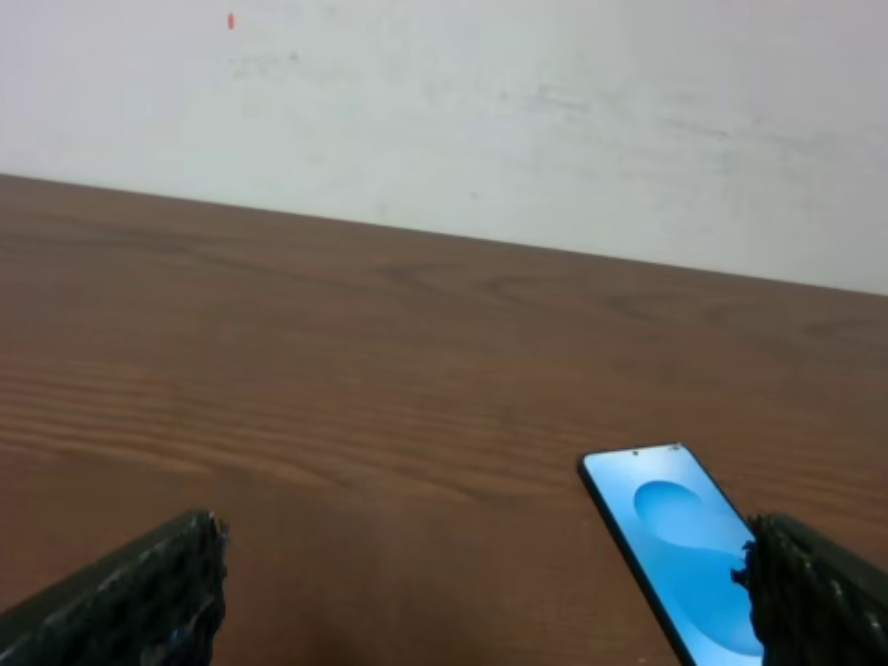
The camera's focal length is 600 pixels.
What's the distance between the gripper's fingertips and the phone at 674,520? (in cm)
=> 25.2
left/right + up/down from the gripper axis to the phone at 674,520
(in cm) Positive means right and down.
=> (10.1, 15.6)
